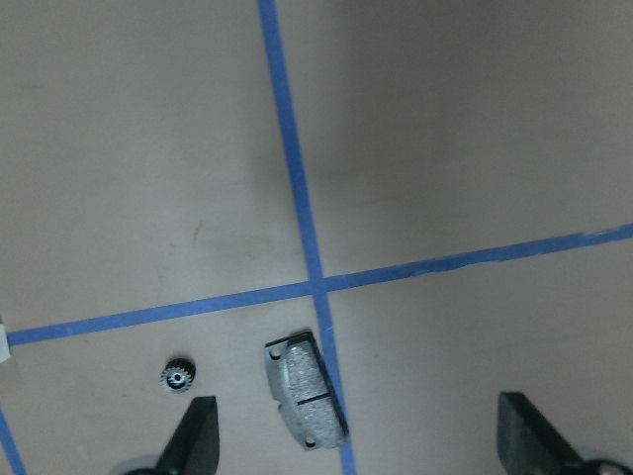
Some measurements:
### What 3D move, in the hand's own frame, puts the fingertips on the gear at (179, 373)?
Left 0.108 meters, down 0.051 meters and forward 0.146 meters

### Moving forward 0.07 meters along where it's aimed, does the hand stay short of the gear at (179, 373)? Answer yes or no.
Yes

